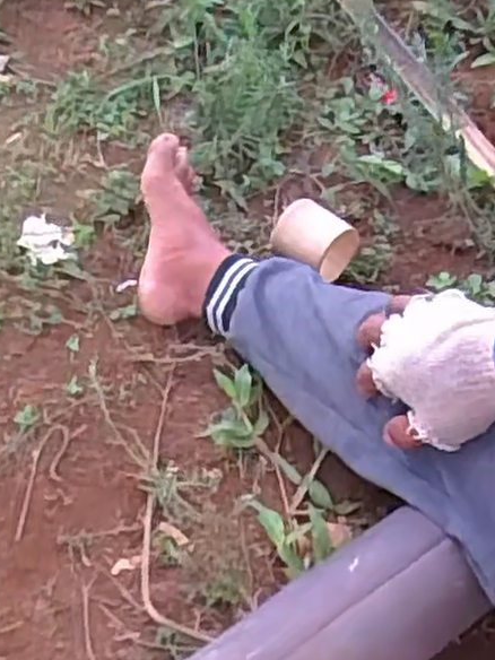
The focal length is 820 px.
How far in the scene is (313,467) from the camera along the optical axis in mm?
791

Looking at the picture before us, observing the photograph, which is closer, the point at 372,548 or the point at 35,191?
the point at 372,548

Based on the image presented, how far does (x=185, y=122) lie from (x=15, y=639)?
655 millimetres

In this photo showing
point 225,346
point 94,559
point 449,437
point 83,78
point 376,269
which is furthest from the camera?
point 83,78

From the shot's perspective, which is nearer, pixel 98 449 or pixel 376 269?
pixel 98 449

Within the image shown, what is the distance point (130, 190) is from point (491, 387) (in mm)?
608

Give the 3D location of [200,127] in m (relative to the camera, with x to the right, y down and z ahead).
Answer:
(-0.063, -0.273, 1.090)

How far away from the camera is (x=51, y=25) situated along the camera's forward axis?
127.8 centimetres

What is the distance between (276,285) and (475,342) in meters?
0.285

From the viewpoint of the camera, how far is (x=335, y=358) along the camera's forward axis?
75.2cm

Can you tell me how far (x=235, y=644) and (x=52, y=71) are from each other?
3.057ft

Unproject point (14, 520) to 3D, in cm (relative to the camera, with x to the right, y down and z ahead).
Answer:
(-21.1, 17.1, 79.4)

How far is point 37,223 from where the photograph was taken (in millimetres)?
1027

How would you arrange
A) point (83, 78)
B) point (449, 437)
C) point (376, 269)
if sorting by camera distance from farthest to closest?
point (83, 78) > point (376, 269) > point (449, 437)

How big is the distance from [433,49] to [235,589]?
0.765 meters

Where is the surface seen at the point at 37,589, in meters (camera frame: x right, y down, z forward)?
(-0.178, 0.220, 0.753)

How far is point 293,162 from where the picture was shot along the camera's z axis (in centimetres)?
107.7

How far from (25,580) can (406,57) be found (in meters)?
0.762

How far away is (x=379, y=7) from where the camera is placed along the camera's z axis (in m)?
1.149

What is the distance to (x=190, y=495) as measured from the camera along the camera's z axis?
77.3cm

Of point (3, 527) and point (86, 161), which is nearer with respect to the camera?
point (3, 527)

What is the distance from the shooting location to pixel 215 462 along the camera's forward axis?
2.685ft

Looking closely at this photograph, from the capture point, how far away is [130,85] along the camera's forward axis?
45.93 inches
